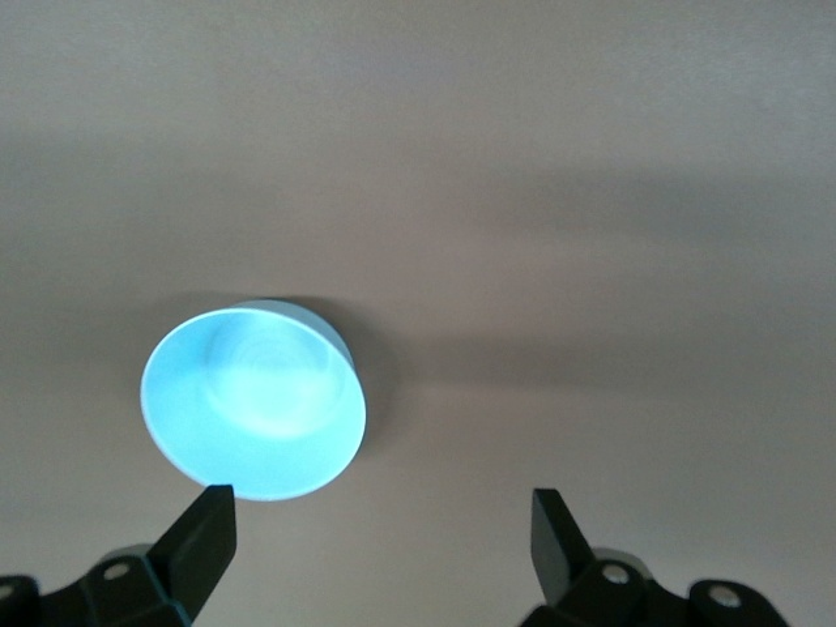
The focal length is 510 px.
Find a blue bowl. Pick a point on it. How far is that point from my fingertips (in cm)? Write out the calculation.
Where the fingertips would meet: pixel (388, 499), depth ≈ 16.4 cm
Blue bowl: pixel (254, 405), depth ≈ 31.8 cm
Forward = object depth - fingertip depth = 31.8 - 16.4 = 15.4 cm
Right of the fingertips ≈ -9.5 cm
Down from the fingertips ≈ -0.3 cm
Distance = √(forward² + right² + down²) = √(15.4² + (-9.5)² + (-0.3)²) = 18.1 cm
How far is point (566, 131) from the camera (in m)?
0.260
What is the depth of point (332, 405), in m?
0.316
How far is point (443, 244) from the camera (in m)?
0.282
